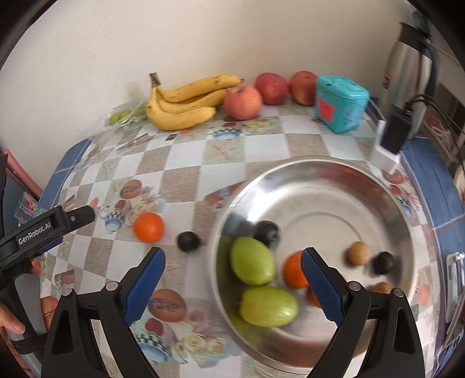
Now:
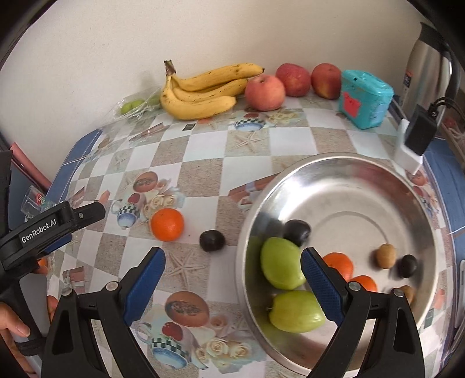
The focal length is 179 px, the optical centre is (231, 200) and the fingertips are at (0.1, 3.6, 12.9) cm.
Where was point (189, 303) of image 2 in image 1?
[168, 300]
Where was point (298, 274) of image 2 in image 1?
[263, 271]
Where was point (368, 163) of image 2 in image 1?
[340, 165]
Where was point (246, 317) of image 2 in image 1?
[218, 312]
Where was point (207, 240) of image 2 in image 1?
[183, 241]
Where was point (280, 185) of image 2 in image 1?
[250, 189]
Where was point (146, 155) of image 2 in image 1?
[131, 164]
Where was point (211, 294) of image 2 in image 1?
[188, 291]
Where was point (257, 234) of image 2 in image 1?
[227, 235]
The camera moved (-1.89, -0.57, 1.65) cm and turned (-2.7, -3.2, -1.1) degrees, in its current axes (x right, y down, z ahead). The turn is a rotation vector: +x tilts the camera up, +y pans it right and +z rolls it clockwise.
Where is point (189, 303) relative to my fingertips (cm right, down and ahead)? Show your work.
Same point in image 1: (168, 300)
Lens distortion: too large to triangulate
Depth by eye: about 16.4 cm
Right of the camera: about -4.5 cm
Down from the camera: about 11.0 cm
From the fingertips = (right, down, depth) - fingertips = (-4.5, 11.0, 16.4) - (0.1, 3.6, 12.9) = (-4.6, 7.4, 3.5) cm
Between the fingers? no
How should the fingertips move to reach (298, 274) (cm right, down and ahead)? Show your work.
Same point in image 1: (263, 271)
Lens distortion: too large to triangulate
Depth by eye: about 12.9 cm
Right of the camera: about 5.4 cm
Down from the camera: about 6.1 cm
From the fingertips = (right, down, depth) - fingertips = (5.4, 6.1, 12.9) - (0.1, 3.6, 12.9) = (5.3, 2.5, 0.0) cm
Between the fingers? no
